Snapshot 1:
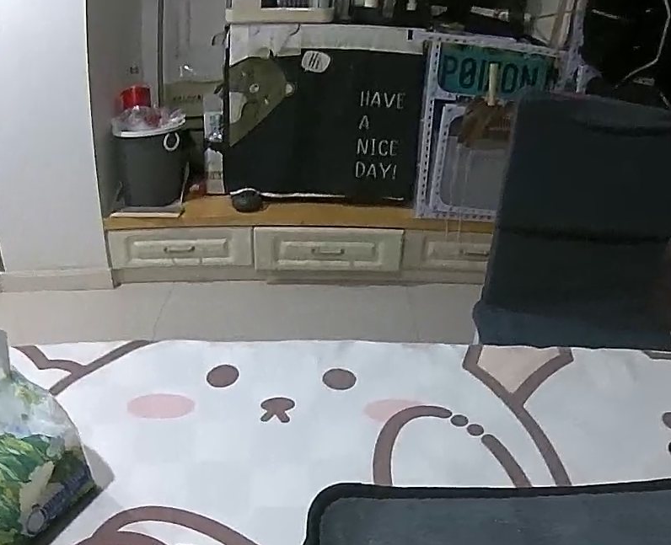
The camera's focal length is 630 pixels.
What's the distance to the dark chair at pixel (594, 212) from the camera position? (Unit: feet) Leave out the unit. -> 3.6
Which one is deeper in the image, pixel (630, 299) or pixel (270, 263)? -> pixel (270, 263)
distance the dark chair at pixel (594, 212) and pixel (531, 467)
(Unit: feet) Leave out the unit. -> 2.7
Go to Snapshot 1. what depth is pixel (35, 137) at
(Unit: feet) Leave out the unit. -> 6.1
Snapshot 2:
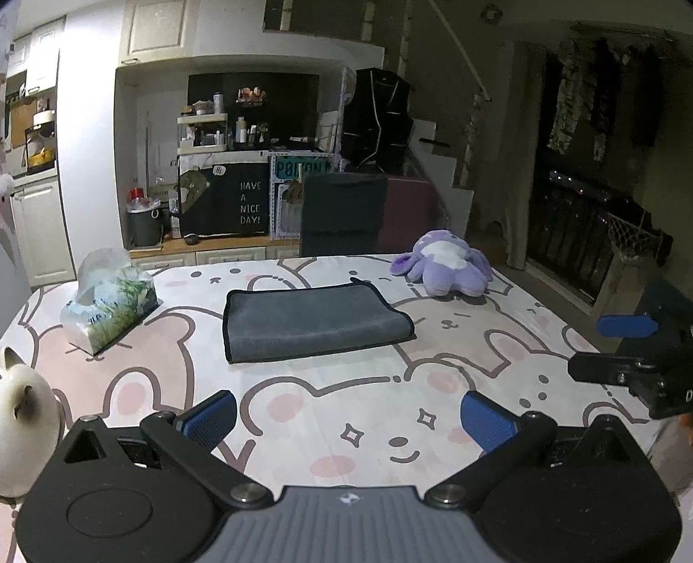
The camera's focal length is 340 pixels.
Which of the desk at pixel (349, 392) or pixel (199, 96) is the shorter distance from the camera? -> desk at pixel (349, 392)
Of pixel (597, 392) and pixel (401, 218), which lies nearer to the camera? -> pixel (597, 392)
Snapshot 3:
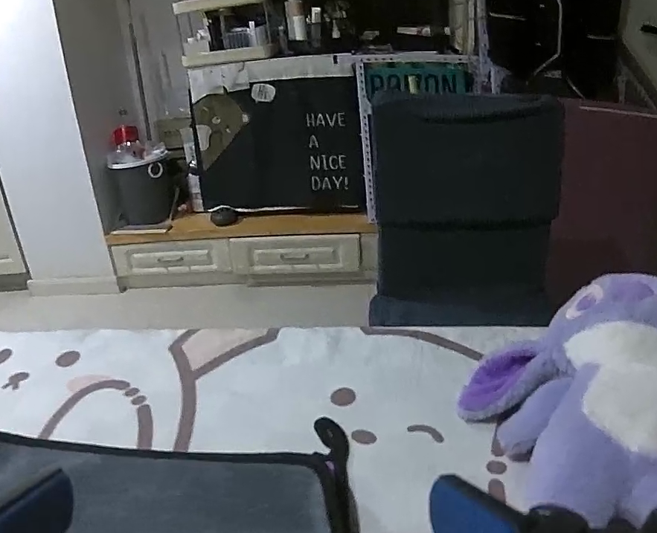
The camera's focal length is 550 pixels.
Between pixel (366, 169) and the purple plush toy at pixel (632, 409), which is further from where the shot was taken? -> pixel (366, 169)
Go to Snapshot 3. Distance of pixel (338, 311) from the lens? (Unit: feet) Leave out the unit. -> 6.4
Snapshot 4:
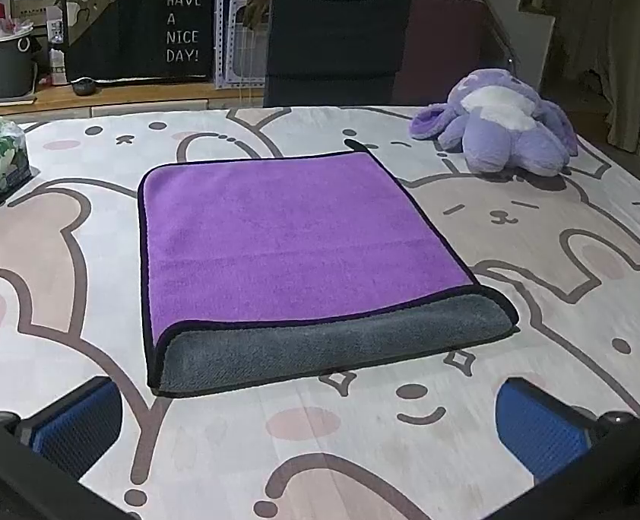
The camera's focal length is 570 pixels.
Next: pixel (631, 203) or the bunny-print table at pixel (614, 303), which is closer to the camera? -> bunny-print table at pixel (614, 303)
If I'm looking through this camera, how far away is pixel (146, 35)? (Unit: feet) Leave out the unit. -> 6.8
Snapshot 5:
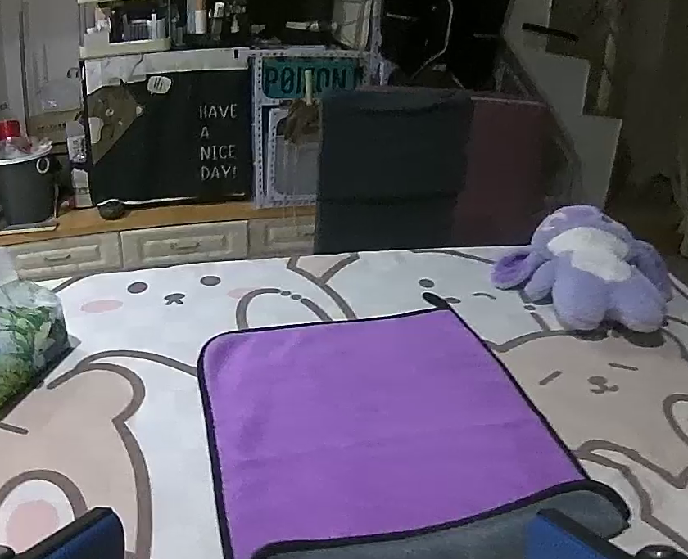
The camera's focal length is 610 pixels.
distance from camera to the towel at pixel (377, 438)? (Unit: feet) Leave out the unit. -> 1.6
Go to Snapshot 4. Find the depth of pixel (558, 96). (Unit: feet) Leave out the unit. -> 9.4
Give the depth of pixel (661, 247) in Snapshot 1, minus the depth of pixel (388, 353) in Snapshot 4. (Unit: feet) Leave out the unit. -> 2.3
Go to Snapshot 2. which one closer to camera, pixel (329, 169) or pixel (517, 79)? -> pixel (329, 169)
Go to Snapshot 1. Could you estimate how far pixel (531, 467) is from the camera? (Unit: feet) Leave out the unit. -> 1.3
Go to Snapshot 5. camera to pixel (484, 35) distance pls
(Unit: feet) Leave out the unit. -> 7.0
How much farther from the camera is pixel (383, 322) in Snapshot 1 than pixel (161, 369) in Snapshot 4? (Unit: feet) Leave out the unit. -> 5.1
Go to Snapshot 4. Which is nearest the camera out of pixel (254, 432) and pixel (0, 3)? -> pixel (254, 432)
